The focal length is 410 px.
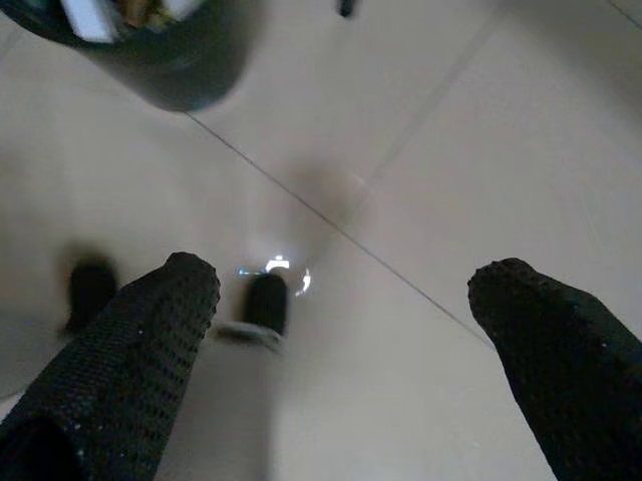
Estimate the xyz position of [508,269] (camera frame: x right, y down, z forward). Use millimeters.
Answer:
(42, 7, 88)

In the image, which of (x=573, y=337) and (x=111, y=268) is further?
(x=111, y=268)

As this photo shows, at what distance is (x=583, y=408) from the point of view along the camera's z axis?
0.216ft

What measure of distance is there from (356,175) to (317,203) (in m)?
0.076

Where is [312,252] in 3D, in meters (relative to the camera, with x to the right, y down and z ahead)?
(-0.006, 0.025, 0.630)

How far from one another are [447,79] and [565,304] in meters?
0.648

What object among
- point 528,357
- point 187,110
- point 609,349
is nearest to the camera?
point 609,349

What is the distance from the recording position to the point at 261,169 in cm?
62.6

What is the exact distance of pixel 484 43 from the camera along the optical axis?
0.647 metres

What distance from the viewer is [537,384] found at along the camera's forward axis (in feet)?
0.254

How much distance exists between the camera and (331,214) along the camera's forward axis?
631mm

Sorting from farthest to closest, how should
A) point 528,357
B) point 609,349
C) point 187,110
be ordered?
point 187,110 > point 528,357 > point 609,349

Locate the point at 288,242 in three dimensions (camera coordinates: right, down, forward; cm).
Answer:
(-4.4, 0.9, 62.9)

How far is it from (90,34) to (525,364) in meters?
0.553

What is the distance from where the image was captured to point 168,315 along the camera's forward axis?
7.4 centimetres

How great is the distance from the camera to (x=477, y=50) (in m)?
0.645

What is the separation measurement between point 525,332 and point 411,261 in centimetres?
56.5

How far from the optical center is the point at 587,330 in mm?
64

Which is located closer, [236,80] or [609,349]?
[609,349]

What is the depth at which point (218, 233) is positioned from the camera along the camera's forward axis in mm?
624

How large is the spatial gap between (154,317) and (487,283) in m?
0.073

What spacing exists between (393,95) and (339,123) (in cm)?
9.8

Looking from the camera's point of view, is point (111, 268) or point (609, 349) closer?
point (609, 349)
